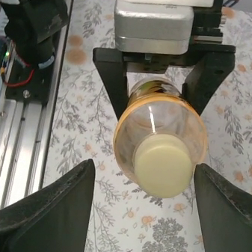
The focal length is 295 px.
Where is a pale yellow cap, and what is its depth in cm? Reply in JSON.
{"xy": [163, 167], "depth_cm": 14.6}
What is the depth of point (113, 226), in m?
0.45
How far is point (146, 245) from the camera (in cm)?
44.5
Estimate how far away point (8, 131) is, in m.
0.48
